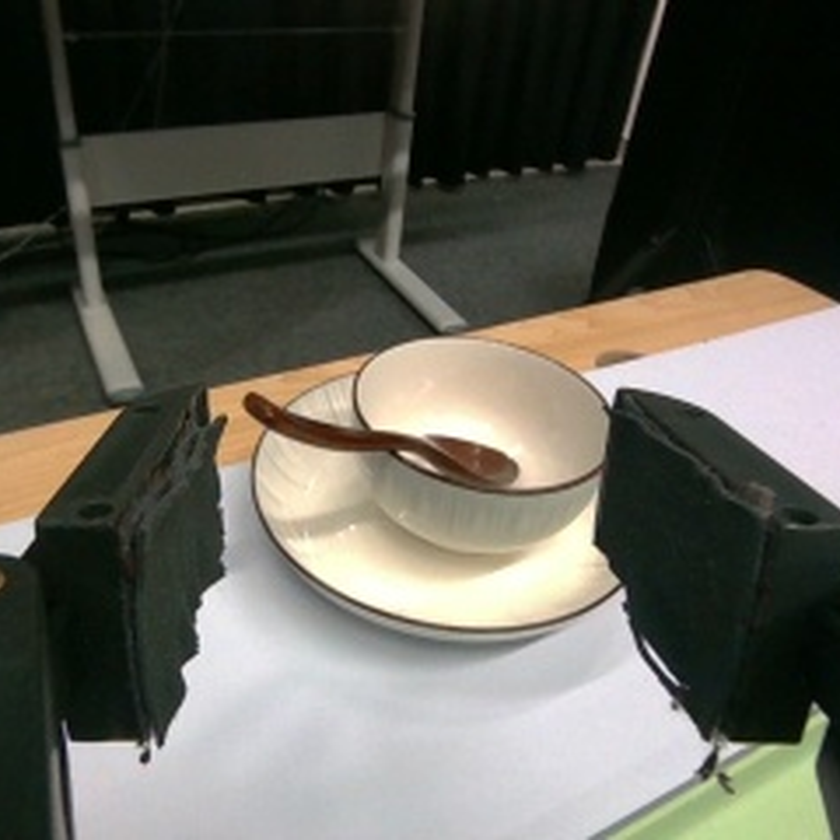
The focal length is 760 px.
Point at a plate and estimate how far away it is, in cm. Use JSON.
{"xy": [439, 593], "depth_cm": 32.5}
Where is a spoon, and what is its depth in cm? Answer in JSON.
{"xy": [439, 453], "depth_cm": 31.7}
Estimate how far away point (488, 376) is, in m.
0.370
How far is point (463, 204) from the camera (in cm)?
240.8
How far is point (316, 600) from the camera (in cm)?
33.1
